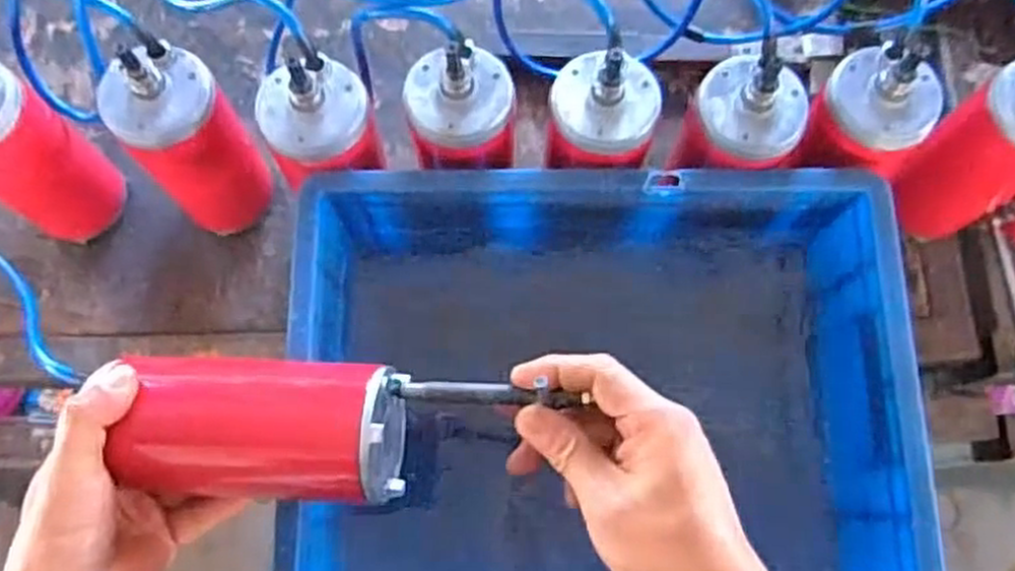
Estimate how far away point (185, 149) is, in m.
0.55
